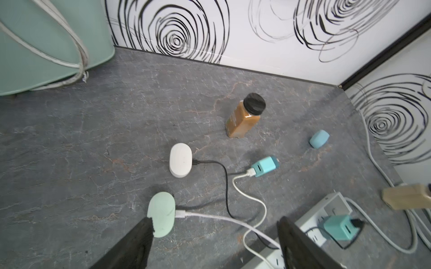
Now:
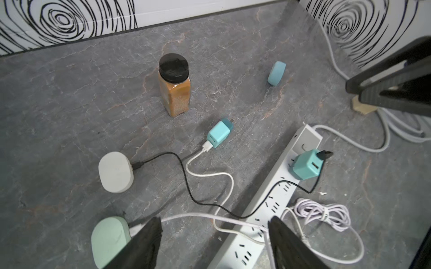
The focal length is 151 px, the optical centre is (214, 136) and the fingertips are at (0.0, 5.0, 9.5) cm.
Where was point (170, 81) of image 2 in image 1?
[248, 111]
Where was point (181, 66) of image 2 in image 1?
[262, 104]
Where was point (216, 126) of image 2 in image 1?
[265, 159]
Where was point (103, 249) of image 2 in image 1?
[155, 216]
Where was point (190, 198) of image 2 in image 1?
[226, 209]
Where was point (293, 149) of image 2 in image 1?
[324, 208]
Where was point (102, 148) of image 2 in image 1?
[173, 137]
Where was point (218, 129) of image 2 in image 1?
[266, 162]
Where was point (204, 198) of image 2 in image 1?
[237, 215]
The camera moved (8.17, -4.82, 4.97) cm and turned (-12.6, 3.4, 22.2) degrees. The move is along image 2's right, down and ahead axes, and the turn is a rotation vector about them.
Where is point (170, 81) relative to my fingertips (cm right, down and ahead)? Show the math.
In image 1: (248, 111)
Lens distortion: small
Without the rotation = (248, 111) rotated by (12.6, -3.4, -22.2) degrees = (222, 66)
Shift in x = 222 - 170 = 52 px
Pixels from centre = 222 - 214 = 8 px
Depth = (focal length · move right - pixels from centre · move ahead) / shift = (151 · 8.17 - 8 · 4.97) / 52 = (1233.67 - 39.76) / 52 = 1193.91 / 52 = 23.0 cm
Right of the camera ≈ -6.7 cm
Down from the camera ≈ -7.7 cm
Offset = (right, down, depth) - fingertips = (-6.7, -7.7, 23.0) - (0.0, 5.0, 9.5) = (-6.7, -12.7, 13.5) cm
Would the fingertips close on that exact spot? no
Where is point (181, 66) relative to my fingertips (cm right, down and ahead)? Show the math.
In image 1: (262, 104)
Lens distortion: small
Without the rotation = (262, 104) rotated by (12.6, -3.4, -22.2) degrees = (233, 53)
Shift in x = 233 - 181 = 52 px
Pixels from centre = 233 - 214 = 19 px
Depth = (focal length · move right - pixels from centre · move ahead) / shift = (151 · 8.17 - 19 · 4.97) / 52 = (1233.67 - 94.43) / 52 = 1139.24 / 52 = 21.9 cm
Right of the camera ≈ -4.7 cm
Down from the camera ≈ -9.6 cm
Offset = (right, down, depth) - fingertips = (-4.7, -9.6, 21.9) - (0.0, 5.0, 9.5) = (-4.7, -14.6, 12.4) cm
Would the fingertips close on that exact spot? no
